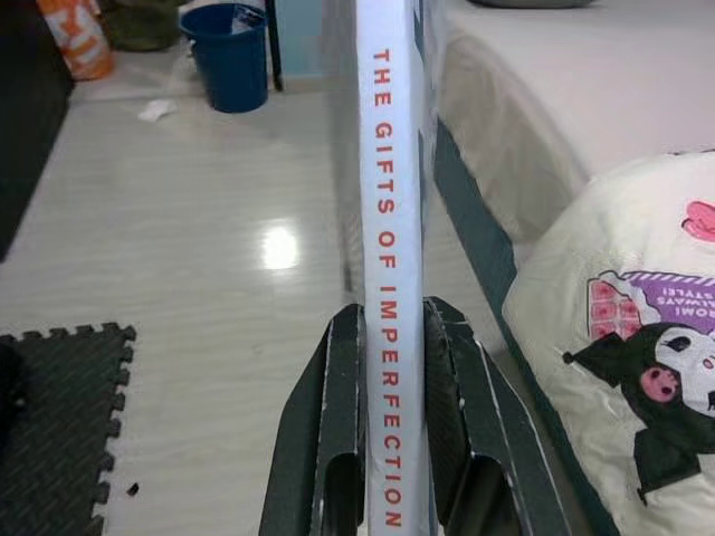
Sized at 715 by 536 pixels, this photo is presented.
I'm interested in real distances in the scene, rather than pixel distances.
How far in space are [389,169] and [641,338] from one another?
1.789 feet

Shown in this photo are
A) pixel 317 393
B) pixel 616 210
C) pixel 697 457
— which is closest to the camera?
pixel 317 393

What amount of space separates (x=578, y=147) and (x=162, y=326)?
87.6 centimetres

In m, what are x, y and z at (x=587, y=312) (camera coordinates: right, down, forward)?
(0.287, 0.054, 0.589)

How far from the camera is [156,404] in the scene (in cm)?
87.9

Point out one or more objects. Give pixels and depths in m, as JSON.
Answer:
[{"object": "book", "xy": [391, 279], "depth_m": 0.088}]

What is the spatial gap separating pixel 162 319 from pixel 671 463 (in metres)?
0.93

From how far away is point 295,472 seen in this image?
6.4 cm

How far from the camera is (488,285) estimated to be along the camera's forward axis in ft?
3.41

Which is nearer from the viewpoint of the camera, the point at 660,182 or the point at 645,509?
the point at 645,509

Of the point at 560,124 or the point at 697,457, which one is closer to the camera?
the point at 697,457

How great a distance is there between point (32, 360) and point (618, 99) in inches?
48.08

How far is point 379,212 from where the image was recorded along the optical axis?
0.09m

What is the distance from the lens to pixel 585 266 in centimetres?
60.5

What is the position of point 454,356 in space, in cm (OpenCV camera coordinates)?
(1.6, 1.5, 7.9)

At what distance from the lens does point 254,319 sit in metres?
1.01

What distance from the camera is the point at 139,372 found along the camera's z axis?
36.51 inches

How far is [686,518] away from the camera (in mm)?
451
